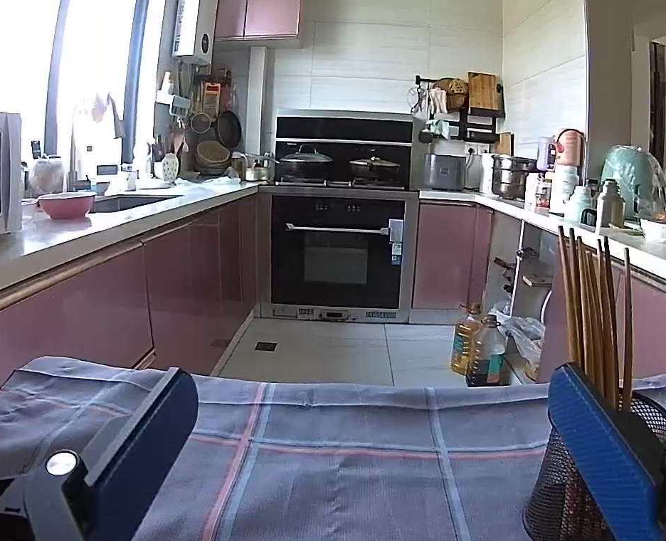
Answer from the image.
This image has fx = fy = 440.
Which is further off, the surface at 310,108 or the cup at 565,497?
The surface at 310,108
Distance of the oven at 339,248 from camera < 5 meters?
Yes
which one closer to camera, the chopsticks at 593,312 or the surface at 431,47?
The chopsticks at 593,312
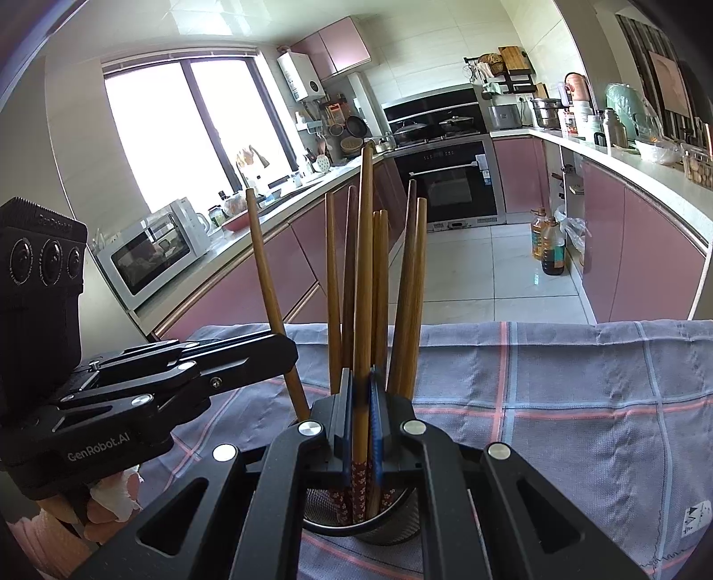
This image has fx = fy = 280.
Which is further off, the checked blue-grey cloth at 557,402 or the surface at 586,311?
The surface at 586,311
Distance of the surface at 286,212 from camera < 2 meters?
Yes
which one closer to camera, the surface at 480,421 or the surface at 257,292?
The surface at 480,421
